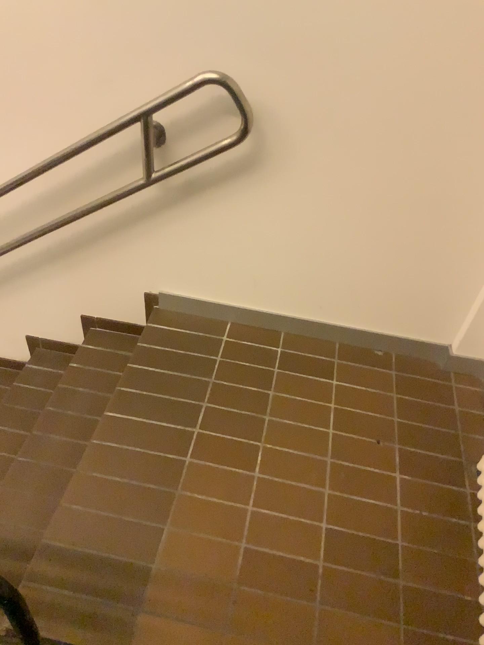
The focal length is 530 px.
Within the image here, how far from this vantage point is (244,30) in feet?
4.45

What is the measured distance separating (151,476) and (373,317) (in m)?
0.94

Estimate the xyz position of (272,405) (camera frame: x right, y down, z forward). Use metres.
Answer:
(0.10, 0.30, 1.75)

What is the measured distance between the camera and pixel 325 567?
1.37 m

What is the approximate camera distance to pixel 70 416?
1.87m

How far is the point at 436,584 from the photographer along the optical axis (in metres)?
1.37

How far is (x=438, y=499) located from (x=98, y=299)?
55.3 inches

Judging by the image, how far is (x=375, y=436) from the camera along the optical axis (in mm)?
1695

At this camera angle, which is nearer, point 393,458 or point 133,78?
point 133,78

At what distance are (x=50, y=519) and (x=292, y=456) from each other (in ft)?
2.30

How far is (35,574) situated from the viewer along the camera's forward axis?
1.30 metres

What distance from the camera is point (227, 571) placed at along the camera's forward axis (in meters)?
1.33

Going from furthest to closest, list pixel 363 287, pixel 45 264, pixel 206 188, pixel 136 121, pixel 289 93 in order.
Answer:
pixel 45 264 > pixel 363 287 > pixel 206 188 > pixel 136 121 > pixel 289 93

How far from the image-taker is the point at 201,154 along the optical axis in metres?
1.57

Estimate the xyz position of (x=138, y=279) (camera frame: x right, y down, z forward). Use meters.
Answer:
(-0.38, -0.13, 2.00)

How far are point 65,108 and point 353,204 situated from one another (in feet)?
2.99

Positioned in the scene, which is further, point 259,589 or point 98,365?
point 98,365

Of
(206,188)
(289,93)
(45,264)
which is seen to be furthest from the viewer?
(45,264)

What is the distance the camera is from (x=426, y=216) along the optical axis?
63.1 inches

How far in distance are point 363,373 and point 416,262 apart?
44cm

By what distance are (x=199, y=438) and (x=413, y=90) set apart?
3.75ft

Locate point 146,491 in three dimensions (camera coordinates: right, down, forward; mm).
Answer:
(-264, 488, 1482)

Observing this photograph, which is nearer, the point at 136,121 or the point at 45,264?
the point at 136,121
